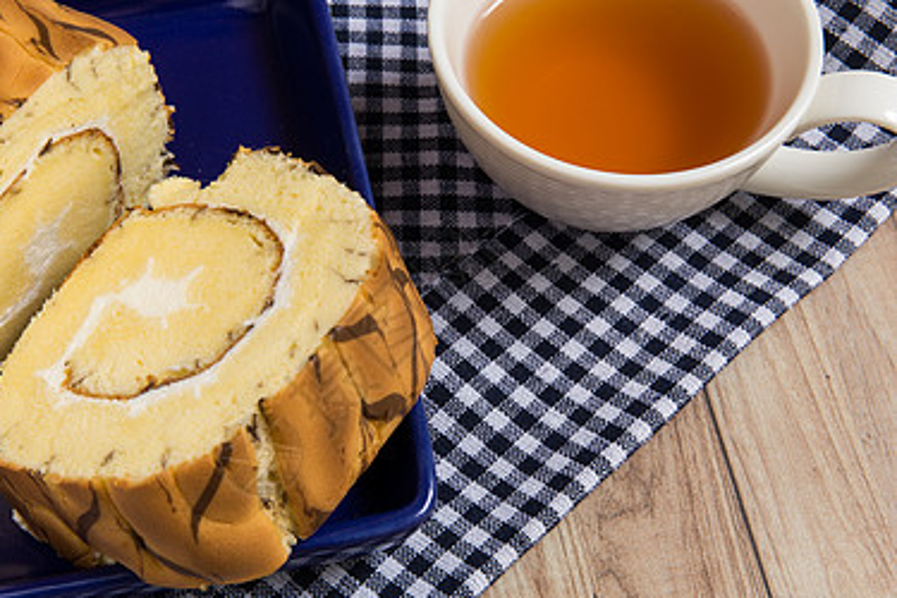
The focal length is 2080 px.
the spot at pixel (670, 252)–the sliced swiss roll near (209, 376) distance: 142 millimetres
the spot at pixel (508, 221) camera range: 538 millimetres
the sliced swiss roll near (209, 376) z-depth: 454 millimetres
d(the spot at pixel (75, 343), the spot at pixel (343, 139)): 85 millimetres
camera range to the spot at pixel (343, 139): 508 millimetres
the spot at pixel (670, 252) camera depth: 534 millimetres
